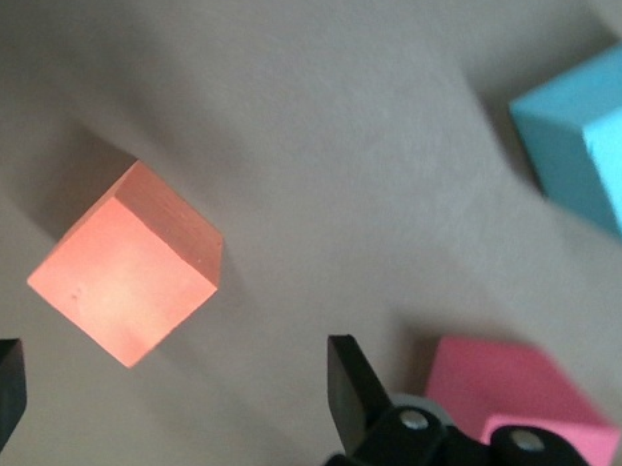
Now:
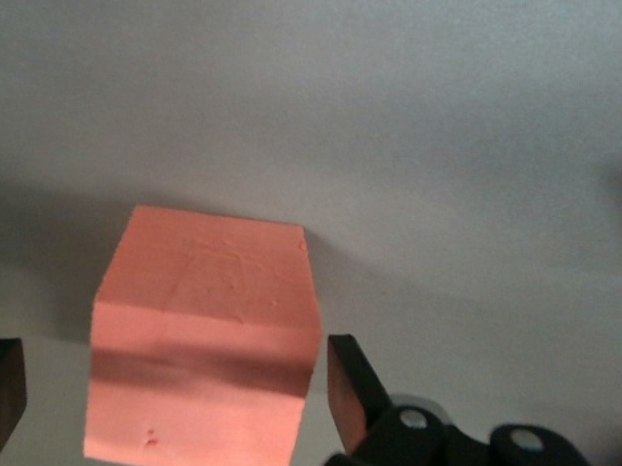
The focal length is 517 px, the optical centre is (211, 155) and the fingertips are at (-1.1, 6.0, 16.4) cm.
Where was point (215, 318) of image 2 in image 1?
[171, 249]
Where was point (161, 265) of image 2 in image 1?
[147, 202]
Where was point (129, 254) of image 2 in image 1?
[129, 183]
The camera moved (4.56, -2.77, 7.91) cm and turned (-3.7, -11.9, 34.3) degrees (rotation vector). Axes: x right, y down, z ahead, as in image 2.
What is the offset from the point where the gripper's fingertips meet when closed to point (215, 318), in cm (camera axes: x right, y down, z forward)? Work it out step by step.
In image 1: (171, 249)
Lens distortion: small
Without the rotation = (171, 249) rotated by (3.7, 11.9, -34.3) degrees = (323, 193)
Shift in y = 193 - 318 = -125 px
Pixels from centre = 193 - 155 = 38 px
Depth = (focal length * move down - pixels from centre * move ahead) / shift = (517 * (-2.77) - 38 * 7.91) / (-125) = (-1432.09 - 300.58) / (-125) = -1732.67 / (-125) = 13.9 cm
Right of the camera = (x - centre x) * depth / focal length = (215 - 211) * 13.9 / 517 = 0.1 cm
Down from the camera = (y - centre y) * depth / focal length = (318 - 155) * 13.9 / 517 = 4.4 cm
From the fingertips = (right, down, depth) - fingertips = (0.1, 4.4, 13.9) - (-1.1, 6.0, 16.4) = (1.2, -1.6, -2.5) cm
Between the fingers? no
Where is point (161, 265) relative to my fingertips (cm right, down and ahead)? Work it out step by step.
In image 1: (147, 202)
Lens distortion: small
Without the rotation = (147, 202) rotated by (3.7, 11.9, -34.3) degrees = (276, 167)
Shift in x = 276 - 161 = 115 px
Pixels from centre = 276 - 211 = 65 px
Depth = (focal length * move right - pixels from centre * move ahead) / shift = (517 * 4.56 - 65 * 7.91) / 115 = (2357.52 - 514.15) / 115 = 1843.37 / 115 = 16.0 cm
Right of the camera = (x - centre x) * depth / focal length = (161 - 211) * 16.0 / 517 = -1.5 cm
Down from the camera = (y - centre y) * depth / focal length = (265 - 155) * 16.0 / 517 = 3.4 cm
From the fingertips = (right, down, depth) - fingertips = (-1.5, 3.4, 16.0) - (-1.1, 6.0, 16.4) = (-0.4, -2.6, -0.4) cm
Between the fingers? no
